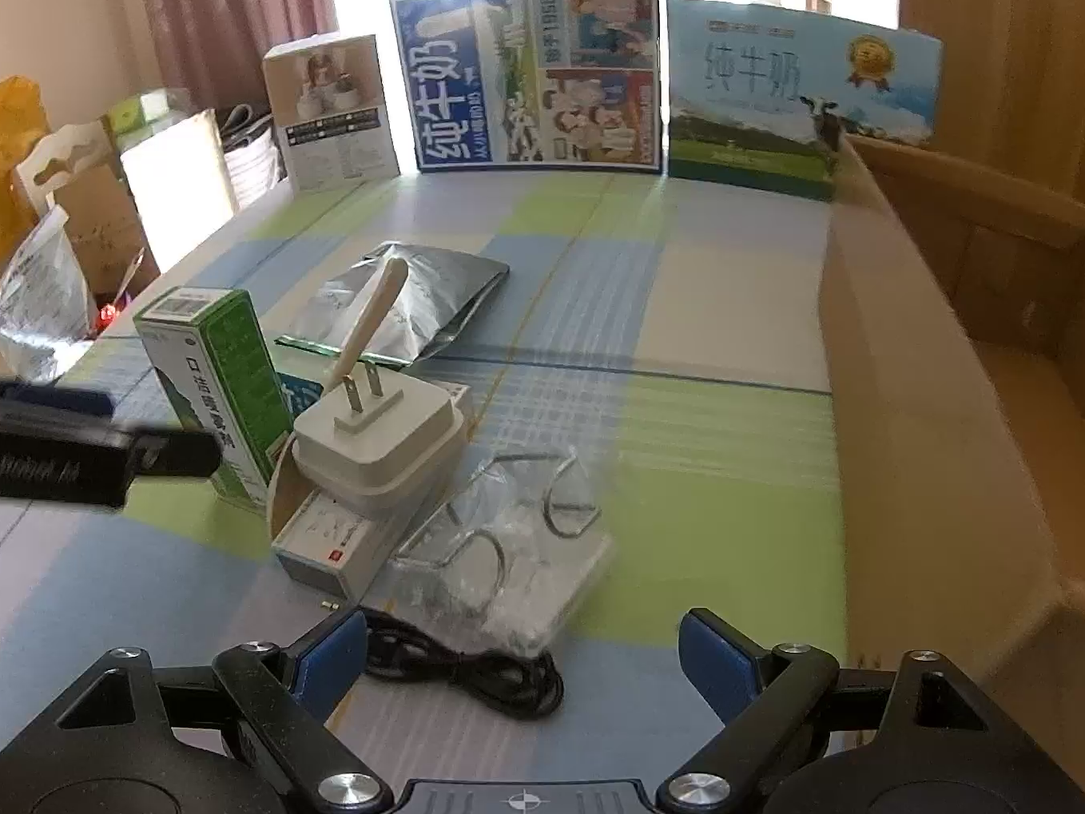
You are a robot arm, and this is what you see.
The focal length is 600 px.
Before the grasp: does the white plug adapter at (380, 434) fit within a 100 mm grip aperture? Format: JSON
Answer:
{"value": true}
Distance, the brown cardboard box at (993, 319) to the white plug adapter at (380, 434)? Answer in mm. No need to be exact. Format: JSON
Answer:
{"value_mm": 397}
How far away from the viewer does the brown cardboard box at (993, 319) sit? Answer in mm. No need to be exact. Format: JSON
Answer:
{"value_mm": 306}
